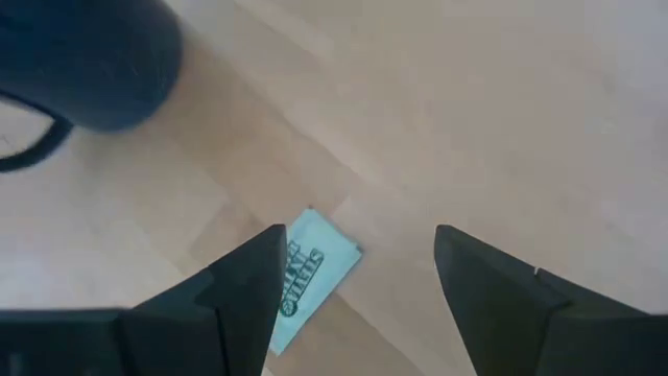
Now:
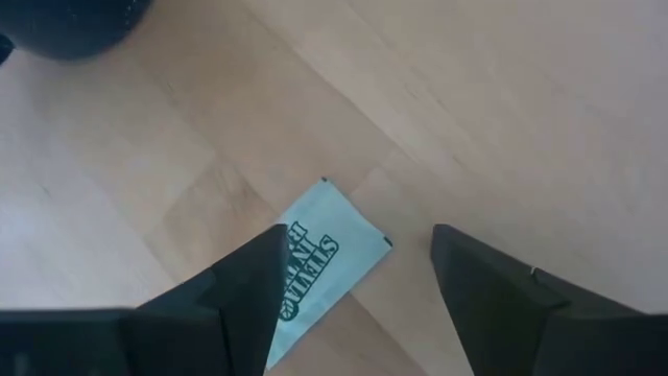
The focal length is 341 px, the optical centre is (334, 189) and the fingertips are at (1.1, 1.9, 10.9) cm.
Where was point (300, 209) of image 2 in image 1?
[294, 230]
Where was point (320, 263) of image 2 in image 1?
[311, 270]
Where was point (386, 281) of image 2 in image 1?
[360, 280]
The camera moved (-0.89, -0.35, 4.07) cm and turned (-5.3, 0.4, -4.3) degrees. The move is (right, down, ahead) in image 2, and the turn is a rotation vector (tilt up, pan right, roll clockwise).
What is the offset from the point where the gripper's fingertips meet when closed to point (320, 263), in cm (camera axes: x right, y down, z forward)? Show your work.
Same point in image 1: (311, 270)
Lens distortion: small
Without the rotation = (311, 270) rotated by (5.3, -0.4, 4.3) degrees = (304, 235)
Disparity in y = 235 - 263 = -28 px
Pixels from centre = 235 - 189 = 46 px
Depth = (focal length × move down - pixels from centre × move ahead) / disparity = (341 × (-0.35) - 46 × 4.07) / (-28) = (-119.35 - 187.22) / (-28) = -306.57 / (-28) = 10.9 cm
Right of the camera = (x - centre x) × depth / focal length = (320 - 334) × 10.9 / 341 = -0.4 cm
Down from the camera = (y - centre y) × depth / focal length = (263 - 189) × 10.9 / 341 = 2.4 cm
From the fingertips = (right, down, depth) - fingertips = (-0.4, 2.4, 10.9) - (1.1, 1.9, 10.9) = (-1.5, 0.5, 0.0) cm
Is that point where the fingertips would close? yes
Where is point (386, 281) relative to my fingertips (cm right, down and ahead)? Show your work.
Same point in image 1: (360, 280)
Lens distortion: small
Without the rotation = (360, 280) rotated by (5.3, -0.4, 4.3) degrees = (352, 248)
Disparity in x = 352 - 386 = -34 px
Pixels from centre = 352 - 334 = 18 px
Depth = (focal length × move right - pixels from centre × move ahead) / disparity = (341 × (-0.89) - 18 × 4.07) / (-34) = (-303.49 - 73.26) / (-34) = -376.75 / (-34) = 11.1 cm
Right of the camera = (x - centre x) × depth / focal length = (386 - 334) × 11.1 / 341 = 1.7 cm
Down from the camera = (y - centre y) × depth / focal length = (281 - 189) × 11.1 / 341 = 3.0 cm
From the fingertips = (right, down, depth) - fingertips = (1.7, 3.0, 11.1) - (1.1, 1.9, 10.9) = (0.6, 1.1, 0.2) cm
Is that point where the fingertips would close? maybe
